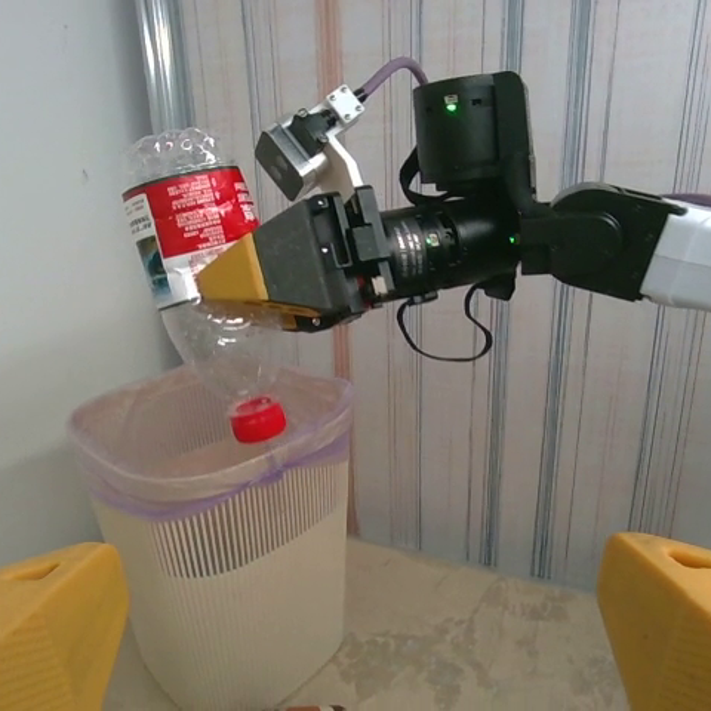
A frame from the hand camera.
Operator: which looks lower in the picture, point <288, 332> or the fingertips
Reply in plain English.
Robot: In the picture, the fingertips appear lower than point <288, 332>.
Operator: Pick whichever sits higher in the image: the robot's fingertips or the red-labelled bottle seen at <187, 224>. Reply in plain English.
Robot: The red-labelled bottle seen at <187, 224> is higher in the image.
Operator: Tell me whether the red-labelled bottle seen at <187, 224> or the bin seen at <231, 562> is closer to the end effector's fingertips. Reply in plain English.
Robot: Looks like the red-labelled bottle.
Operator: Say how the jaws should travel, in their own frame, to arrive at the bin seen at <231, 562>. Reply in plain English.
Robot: Go 10.6 cm to the left, 31.0 cm down and 29.8 cm forward.
